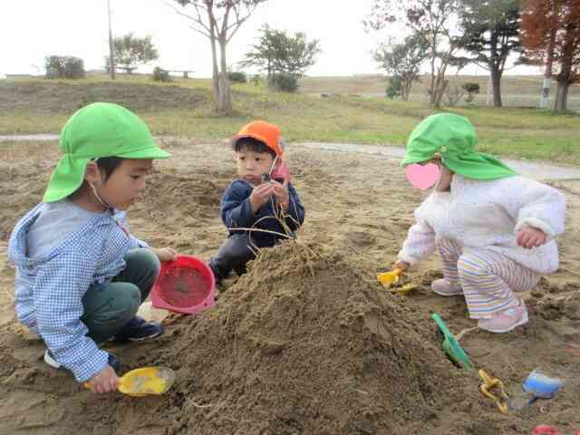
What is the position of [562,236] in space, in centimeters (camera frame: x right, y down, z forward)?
(215, 15, 377)

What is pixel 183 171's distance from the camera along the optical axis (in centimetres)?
517

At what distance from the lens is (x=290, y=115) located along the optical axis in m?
16.5

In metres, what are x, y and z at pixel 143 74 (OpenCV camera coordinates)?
(-10.54, -10.28, 34.38)

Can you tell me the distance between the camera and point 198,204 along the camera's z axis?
449cm

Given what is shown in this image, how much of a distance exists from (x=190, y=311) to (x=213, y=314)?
1.03 ft

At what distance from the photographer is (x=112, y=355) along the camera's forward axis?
6.67 ft

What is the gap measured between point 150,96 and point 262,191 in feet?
57.1

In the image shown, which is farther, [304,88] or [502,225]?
[304,88]

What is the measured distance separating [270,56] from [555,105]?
18.1m

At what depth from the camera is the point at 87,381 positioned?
1686mm

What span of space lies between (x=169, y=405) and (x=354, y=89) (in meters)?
45.3

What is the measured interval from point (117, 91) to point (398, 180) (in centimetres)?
1583

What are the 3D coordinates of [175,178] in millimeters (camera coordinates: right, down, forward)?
(-1169, -402, 4867)

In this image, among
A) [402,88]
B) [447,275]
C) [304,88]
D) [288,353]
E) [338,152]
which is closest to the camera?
[288,353]

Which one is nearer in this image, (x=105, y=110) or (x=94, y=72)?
(x=105, y=110)

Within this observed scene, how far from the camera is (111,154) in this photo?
66.7 inches

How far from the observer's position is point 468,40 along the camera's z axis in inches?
1021

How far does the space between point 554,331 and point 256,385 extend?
1.55 m

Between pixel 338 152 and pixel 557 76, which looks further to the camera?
pixel 557 76

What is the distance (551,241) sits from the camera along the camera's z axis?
2.39 metres

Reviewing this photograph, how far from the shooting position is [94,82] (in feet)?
66.9

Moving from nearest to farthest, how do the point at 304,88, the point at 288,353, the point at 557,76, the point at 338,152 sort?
1. the point at 288,353
2. the point at 338,152
3. the point at 557,76
4. the point at 304,88
